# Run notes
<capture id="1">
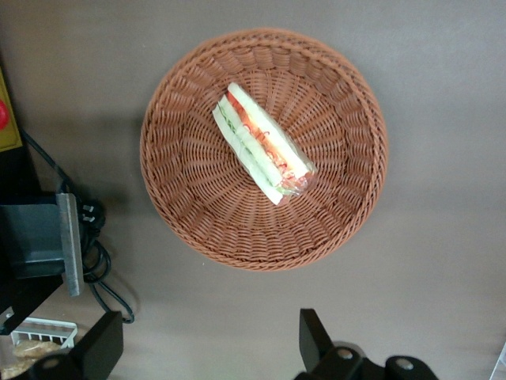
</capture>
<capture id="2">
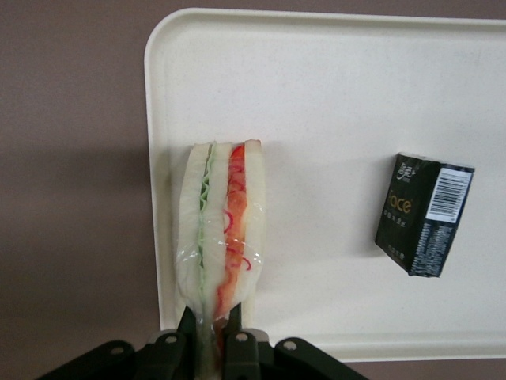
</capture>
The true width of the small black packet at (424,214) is 5.2 cm.
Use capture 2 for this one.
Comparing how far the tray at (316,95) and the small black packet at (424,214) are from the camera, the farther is the tray.
